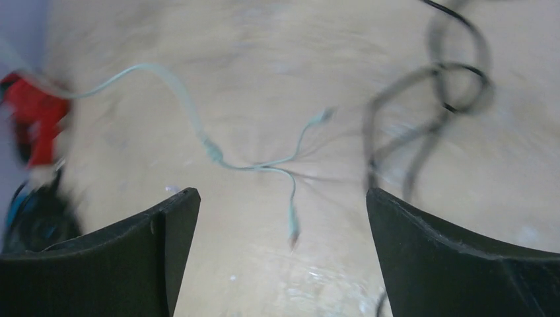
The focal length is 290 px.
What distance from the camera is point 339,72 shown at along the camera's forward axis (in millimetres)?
299

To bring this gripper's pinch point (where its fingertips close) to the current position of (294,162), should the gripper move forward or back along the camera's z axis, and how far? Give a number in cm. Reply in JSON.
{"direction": "forward", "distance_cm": 17.0}

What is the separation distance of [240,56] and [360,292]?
0.304 m

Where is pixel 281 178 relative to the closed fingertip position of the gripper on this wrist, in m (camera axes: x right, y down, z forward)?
(-0.003, 0.002, 0.176)

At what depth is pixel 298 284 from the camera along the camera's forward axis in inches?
12.19

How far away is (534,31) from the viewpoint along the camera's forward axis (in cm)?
22.3

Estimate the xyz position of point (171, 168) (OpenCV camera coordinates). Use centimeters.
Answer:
(-16.6, 0.7, 41.5)

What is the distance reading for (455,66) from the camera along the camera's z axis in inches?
9.77

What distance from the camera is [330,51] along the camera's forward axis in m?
0.305

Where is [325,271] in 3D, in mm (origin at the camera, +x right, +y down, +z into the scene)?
(42, 112, 295)

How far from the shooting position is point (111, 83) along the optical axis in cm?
49.9

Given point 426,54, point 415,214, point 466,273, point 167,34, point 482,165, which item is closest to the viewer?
point 466,273

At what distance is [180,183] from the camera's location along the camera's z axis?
1.325 ft

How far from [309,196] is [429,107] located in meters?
0.144

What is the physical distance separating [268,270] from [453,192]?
0.684 ft

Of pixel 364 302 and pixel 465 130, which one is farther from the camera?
pixel 364 302

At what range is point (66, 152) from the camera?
22.17 inches

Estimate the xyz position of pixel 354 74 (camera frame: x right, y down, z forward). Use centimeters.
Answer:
(7.1, -9.0, 29.1)

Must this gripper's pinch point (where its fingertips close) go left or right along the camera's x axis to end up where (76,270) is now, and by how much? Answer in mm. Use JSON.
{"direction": "left", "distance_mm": 44}

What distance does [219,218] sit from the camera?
36.7 centimetres

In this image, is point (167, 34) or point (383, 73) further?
point (167, 34)

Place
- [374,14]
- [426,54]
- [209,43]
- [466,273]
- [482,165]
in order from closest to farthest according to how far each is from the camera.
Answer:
1. [466,273]
2. [482,165]
3. [426,54]
4. [374,14]
5. [209,43]

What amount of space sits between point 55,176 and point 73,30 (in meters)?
0.297

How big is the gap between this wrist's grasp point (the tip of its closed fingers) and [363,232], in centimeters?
16.0

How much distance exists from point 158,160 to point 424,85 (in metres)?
0.367

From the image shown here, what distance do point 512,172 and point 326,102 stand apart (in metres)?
0.174

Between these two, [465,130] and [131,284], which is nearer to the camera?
[131,284]
